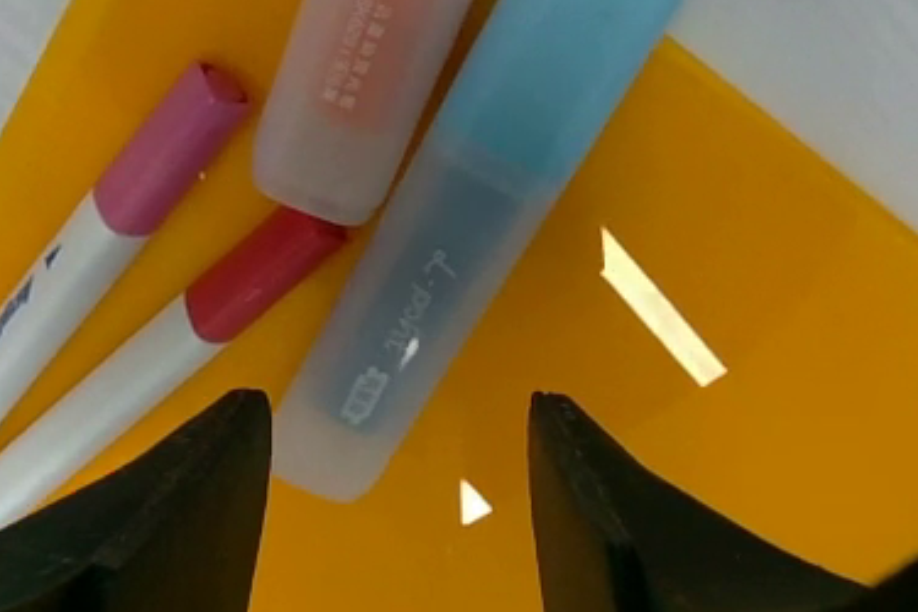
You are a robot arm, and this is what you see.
(1) To centre the yellow folder at pixel [821, 348] in the frame, would a right or left pan of the camera help?
Solution: right
(2) For someone standing across from the camera and looking straight back at it, is the yellow folder at pixel [821, 348] to the left or right of the blue highlighter at pixel [490, 201]?
Solution: left
